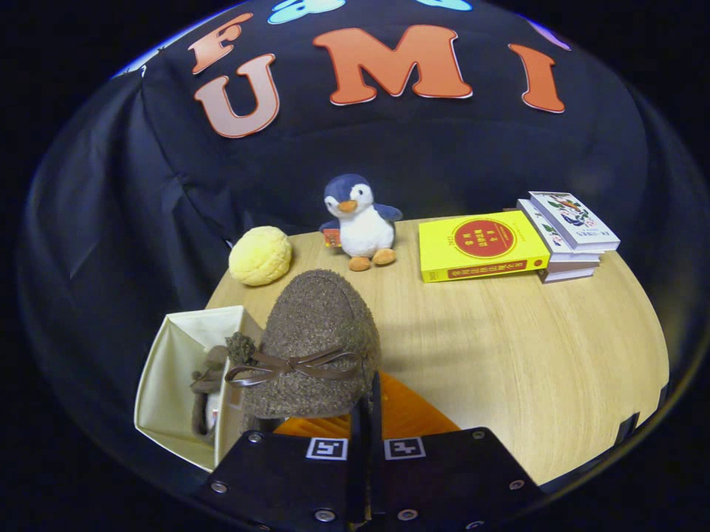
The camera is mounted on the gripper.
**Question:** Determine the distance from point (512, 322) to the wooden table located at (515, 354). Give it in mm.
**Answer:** 70 millimeters

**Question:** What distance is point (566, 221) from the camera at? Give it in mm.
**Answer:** 382 millimeters

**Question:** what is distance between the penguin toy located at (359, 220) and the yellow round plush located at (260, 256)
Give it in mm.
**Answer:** 242 millimeters

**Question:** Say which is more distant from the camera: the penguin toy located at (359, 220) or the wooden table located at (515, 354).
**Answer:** the penguin toy

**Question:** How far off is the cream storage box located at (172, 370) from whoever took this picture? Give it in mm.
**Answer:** 292 millimeters

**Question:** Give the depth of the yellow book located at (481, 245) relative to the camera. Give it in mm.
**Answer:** 446 millimeters

